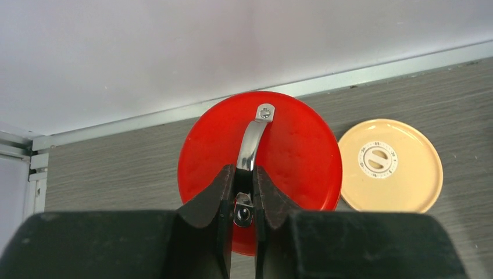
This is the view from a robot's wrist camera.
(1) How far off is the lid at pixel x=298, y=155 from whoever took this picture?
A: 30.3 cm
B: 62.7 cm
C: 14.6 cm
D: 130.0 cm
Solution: C
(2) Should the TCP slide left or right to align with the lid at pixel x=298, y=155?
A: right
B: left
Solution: A
